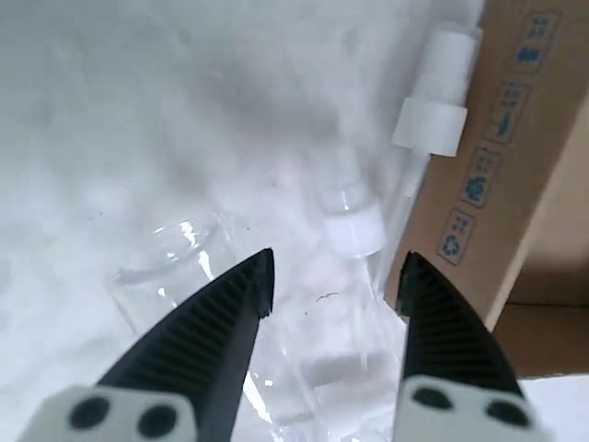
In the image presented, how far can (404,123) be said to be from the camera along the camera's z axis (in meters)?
0.147

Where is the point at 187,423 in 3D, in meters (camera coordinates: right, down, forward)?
(-0.020, 0.035, 0.071)

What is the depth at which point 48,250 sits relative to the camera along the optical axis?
0.420 ft

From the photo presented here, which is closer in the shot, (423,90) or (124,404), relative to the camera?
(124,404)

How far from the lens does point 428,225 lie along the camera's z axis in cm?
16.0

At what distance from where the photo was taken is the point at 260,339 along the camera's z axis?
166mm

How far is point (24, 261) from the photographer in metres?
0.127

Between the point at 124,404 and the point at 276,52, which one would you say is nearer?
the point at 124,404

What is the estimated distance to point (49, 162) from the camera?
12.0 centimetres

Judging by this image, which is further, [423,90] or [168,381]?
[423,90]

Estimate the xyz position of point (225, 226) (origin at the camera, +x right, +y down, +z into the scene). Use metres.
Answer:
(-0.027, 0.002, 0.145)

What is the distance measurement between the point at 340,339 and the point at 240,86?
4.38 inches

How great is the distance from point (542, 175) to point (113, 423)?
12.4 centimetres

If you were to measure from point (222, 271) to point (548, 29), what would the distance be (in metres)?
0.129

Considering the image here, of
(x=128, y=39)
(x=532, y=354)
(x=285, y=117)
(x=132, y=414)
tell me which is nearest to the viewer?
(x=132, y=414)

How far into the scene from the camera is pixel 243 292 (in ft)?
0.377

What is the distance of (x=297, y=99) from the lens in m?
0.139

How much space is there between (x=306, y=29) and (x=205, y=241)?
7.8 centimetres

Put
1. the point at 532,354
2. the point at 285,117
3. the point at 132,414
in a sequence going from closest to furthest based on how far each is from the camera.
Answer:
the point at 132,414
the point at 285,117
the point at 532,354

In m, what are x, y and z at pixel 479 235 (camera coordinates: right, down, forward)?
(0.059, 0.005, 0.139)

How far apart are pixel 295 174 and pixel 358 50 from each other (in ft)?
0.154

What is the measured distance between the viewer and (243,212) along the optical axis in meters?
0.146
